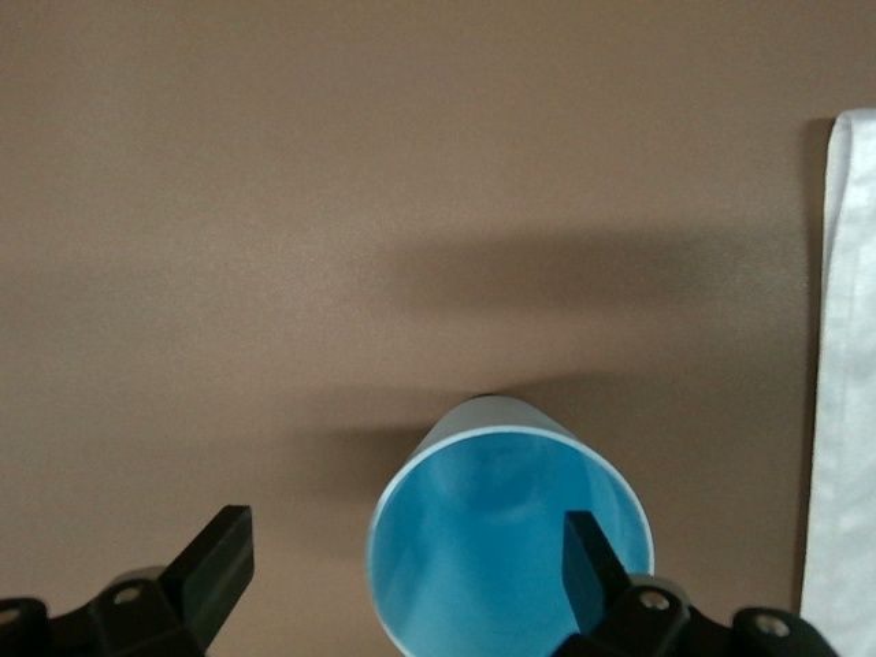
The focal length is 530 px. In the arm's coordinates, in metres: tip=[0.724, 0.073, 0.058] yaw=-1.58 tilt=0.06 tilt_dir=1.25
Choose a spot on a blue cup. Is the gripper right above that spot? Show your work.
Blue cup: pixel (463, 560)
Where the gripper would land: (419, 495)
Error right in the image ≈ 0.016 m
Error up in the image ≈ -0.024 m
Image right, in the arm's axes = (cos(yaw), sin(yaw)) = (cos(-1.58), sin(-1.58)) = (-0.009, -1.000)
Image up, in the arm's axes = (-sin(yaw), cos(yaw)) = (1.000, -0.009)
Move = error right × image right + error up × image up = 0.016 × (-0.009, -1.000) + (-0.024) × (1.000, -0.009) = (-0.024, -0.016) m
New position = tip + move = (0.724, 0.073) + (-0.024, -0.016) = (0.700, 0.057) m
Distance to move = √((-0.024)² + (-0.016)²) = 0.029 m
Lined up (within 0.02 m)? 0.029 ≥ 0.02, so no
